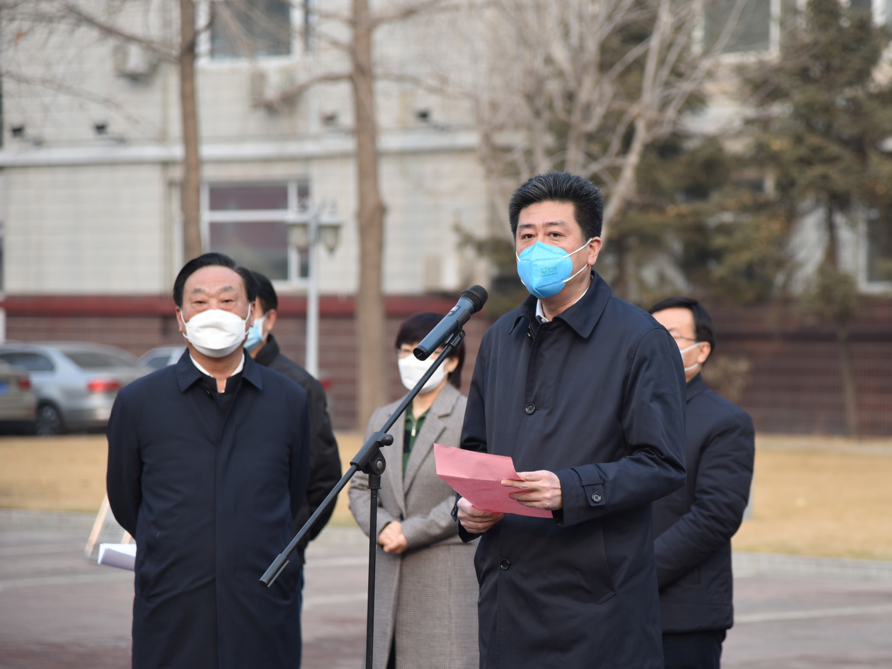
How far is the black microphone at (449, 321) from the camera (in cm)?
813.3
